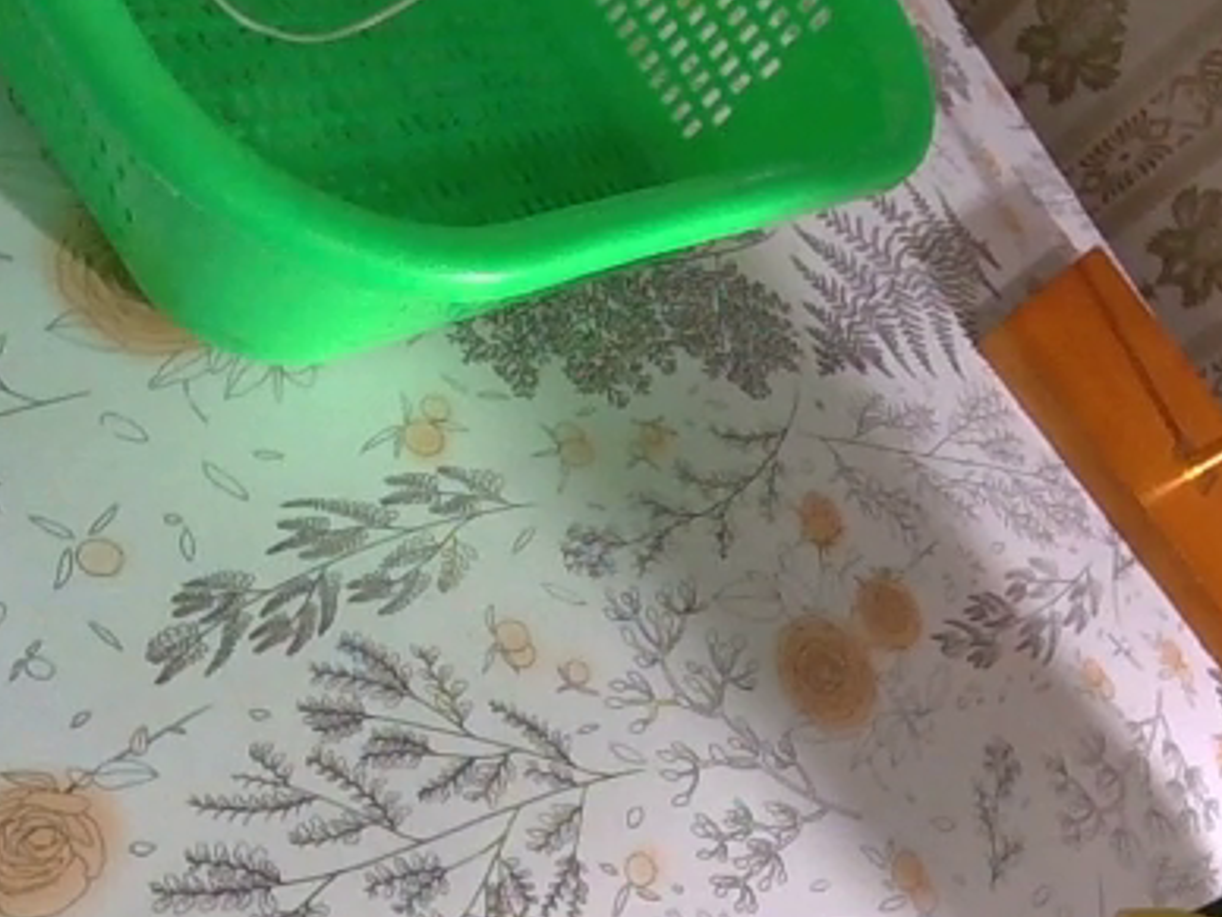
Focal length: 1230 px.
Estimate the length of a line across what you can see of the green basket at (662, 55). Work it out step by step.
Physical size ≈ 25.4 cm
Edges: (4, 67), (924, 67)
Size in pixels = 924 - 4 = 920 px
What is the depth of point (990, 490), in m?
0.486
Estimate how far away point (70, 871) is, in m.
0.240
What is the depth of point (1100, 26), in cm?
68.0
